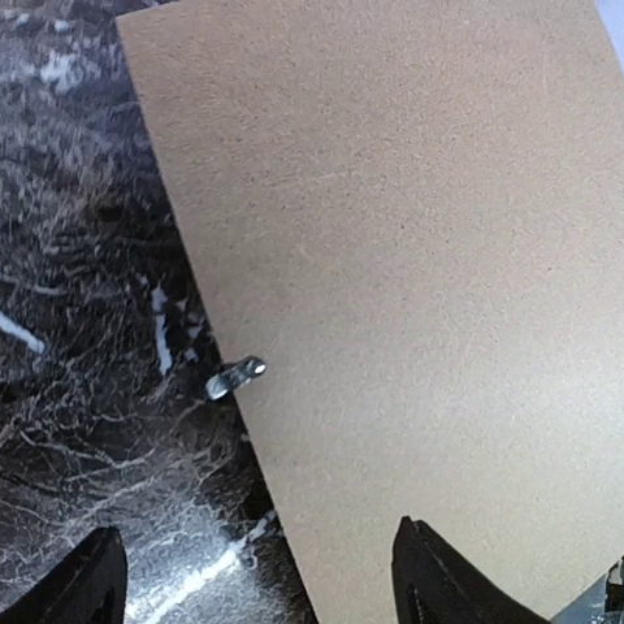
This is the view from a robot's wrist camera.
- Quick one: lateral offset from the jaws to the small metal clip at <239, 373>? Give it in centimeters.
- 0.6 centimetres to the left.
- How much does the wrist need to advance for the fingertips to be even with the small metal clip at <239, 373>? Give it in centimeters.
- About 7.1 centimetres.
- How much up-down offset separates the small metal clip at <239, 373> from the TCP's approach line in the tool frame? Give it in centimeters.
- 0.4 centimetres up.
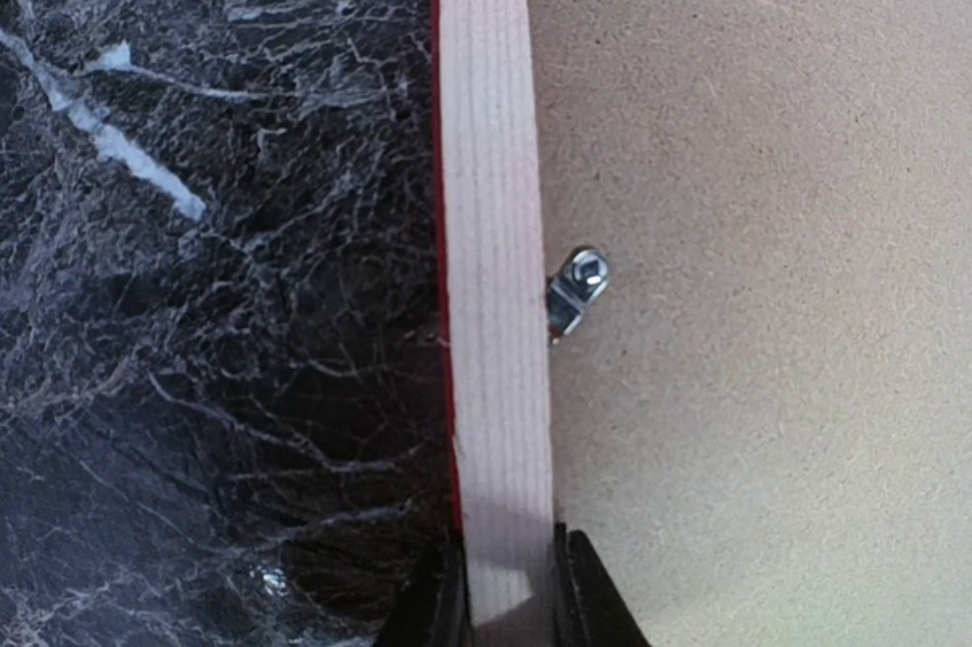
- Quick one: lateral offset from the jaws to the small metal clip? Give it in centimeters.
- 1.2 centimetres to the right.
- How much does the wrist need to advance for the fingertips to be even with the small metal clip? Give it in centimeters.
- About 2.6 centimetres.
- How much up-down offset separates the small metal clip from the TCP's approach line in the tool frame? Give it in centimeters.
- 4.3 centimetres up.
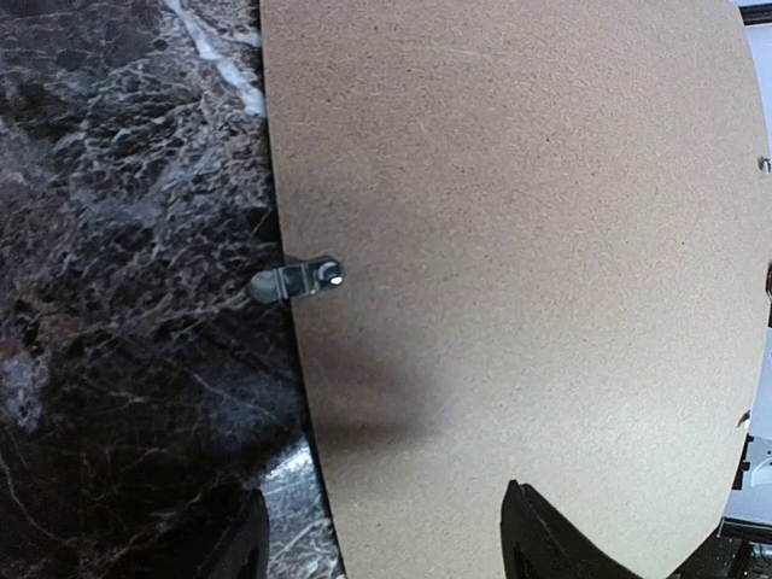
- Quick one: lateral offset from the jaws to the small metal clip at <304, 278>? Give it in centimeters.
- 2.0 centimetres to the left.
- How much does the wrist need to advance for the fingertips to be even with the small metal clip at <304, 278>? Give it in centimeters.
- About 3.0 centimetres.
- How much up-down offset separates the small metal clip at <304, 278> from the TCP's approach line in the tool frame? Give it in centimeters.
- 4.9 centimetres up.
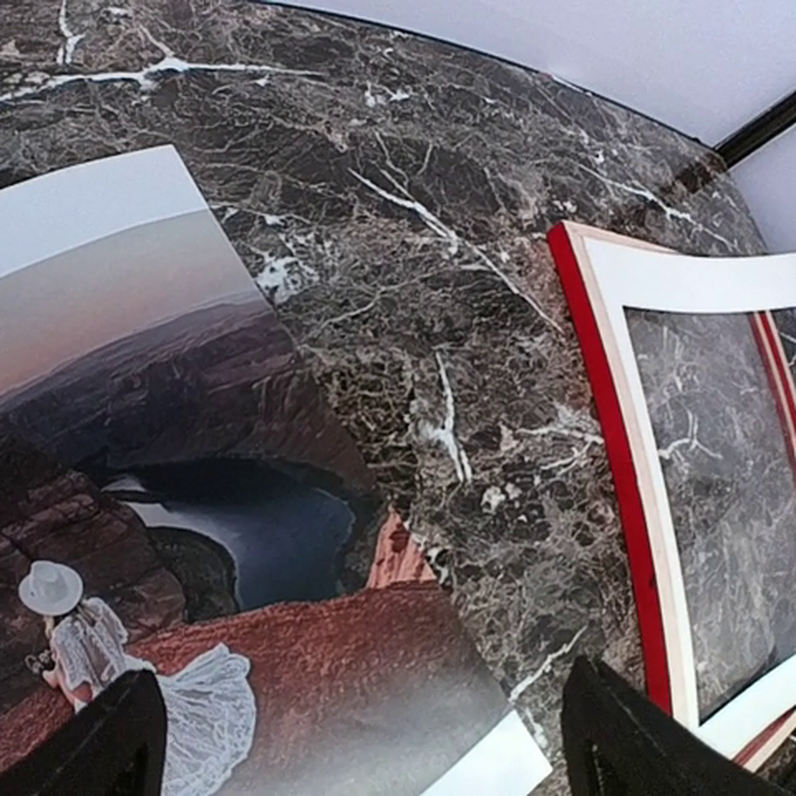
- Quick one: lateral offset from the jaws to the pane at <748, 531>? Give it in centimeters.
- 33.0 centimetres to the right.
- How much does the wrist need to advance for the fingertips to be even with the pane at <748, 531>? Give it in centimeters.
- About 25.2 centimetres.
